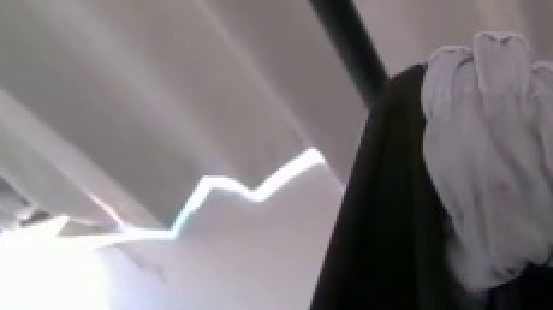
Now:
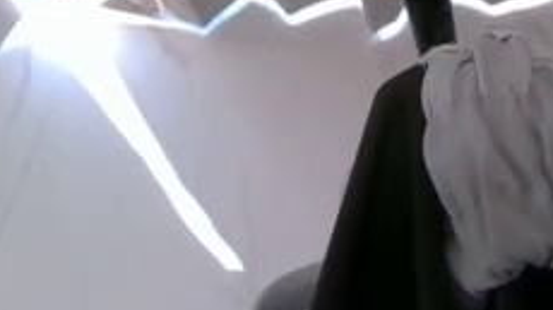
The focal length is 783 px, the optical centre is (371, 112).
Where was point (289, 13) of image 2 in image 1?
[253, 189]
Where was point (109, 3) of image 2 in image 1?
[64, 232]
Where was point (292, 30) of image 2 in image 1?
[259, 206]
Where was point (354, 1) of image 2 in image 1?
[315, 157]
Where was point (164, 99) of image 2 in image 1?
out of view
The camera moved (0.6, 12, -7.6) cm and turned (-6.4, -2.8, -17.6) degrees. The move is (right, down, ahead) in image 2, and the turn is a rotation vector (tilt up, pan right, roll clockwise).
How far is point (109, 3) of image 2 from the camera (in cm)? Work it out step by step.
Match in image 1: (64, 232)
Lens distortion: small
With the camera's turn undone = (64, 232) rotated by (6.4, 2.8, 17.6) degrees = (100, 53)
Shift in y = 53 - 3 = 50 px
Pixels from centre = 53 - 112 = -59 px
Depth = (focal length * move down - pixels from centre * move ahead) / shift = (783 * 12 - (-59) * (-7.6)) / 50 = (9396 - 448.4) / 50 = 8947.6 / 50 = 179.0 cm
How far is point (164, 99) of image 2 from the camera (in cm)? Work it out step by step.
Match in image 1: out of view, so can't triangulate
Depth by eye ~ 162.4 cm
